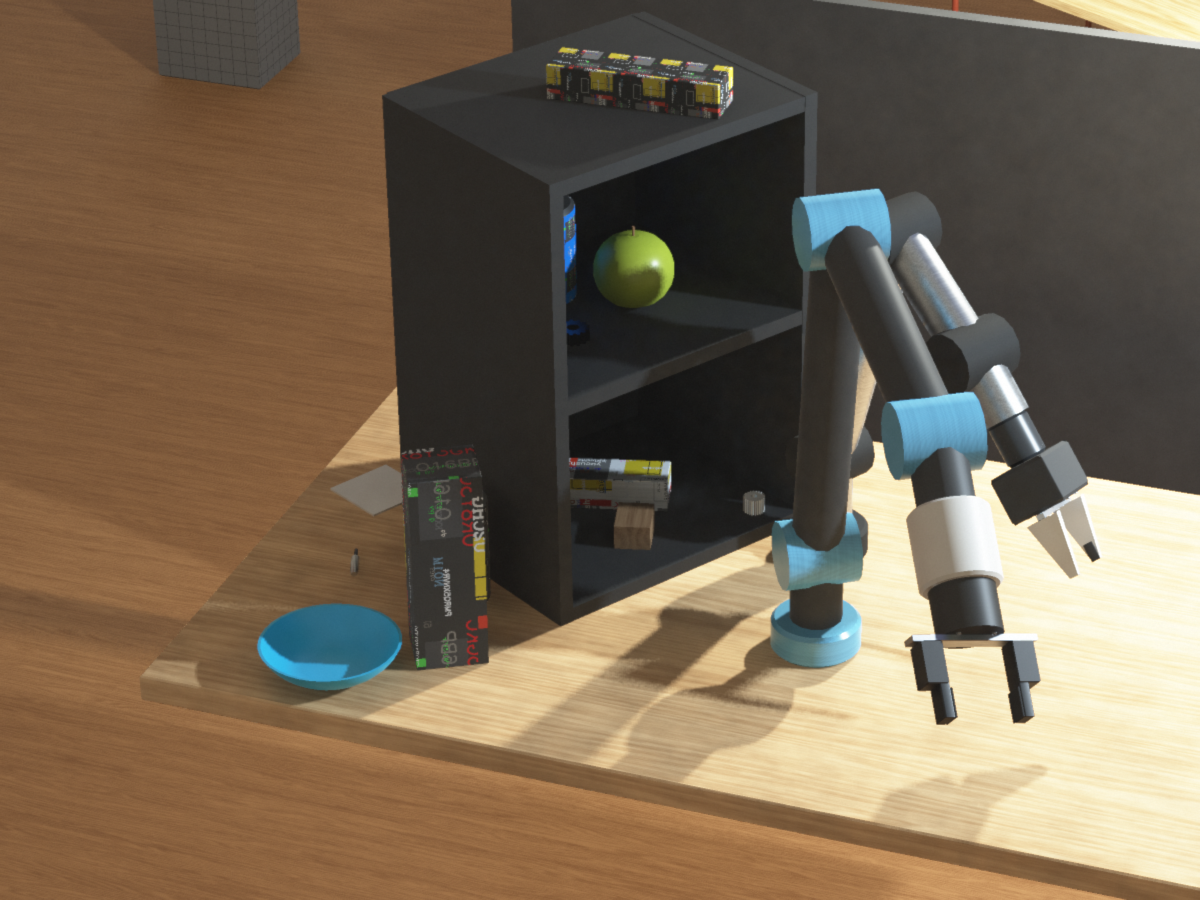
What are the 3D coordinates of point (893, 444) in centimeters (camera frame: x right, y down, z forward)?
(25.6, -0.5, 308.9)

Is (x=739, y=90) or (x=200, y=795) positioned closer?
(x=739, y=90)

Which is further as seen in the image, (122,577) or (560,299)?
(122,577)

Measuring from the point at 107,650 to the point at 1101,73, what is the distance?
164.8 centimetres

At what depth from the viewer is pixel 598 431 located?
3927 millimetres

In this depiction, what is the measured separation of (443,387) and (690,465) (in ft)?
1.142

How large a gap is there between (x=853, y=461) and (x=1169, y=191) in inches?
25.06

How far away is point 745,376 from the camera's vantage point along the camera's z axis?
3.770 meters

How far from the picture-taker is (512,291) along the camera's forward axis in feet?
11.402

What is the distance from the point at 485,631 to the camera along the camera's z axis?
11.578 feet

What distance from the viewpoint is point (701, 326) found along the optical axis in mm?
3624

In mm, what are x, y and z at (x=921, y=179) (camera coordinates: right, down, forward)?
(377, -317, 4155)

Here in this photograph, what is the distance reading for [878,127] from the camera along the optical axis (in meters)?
4.143

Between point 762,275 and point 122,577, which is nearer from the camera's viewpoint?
point 762,275

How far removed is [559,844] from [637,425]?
0.722 m

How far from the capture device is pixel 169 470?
207.42 inches

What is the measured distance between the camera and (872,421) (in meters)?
4.336
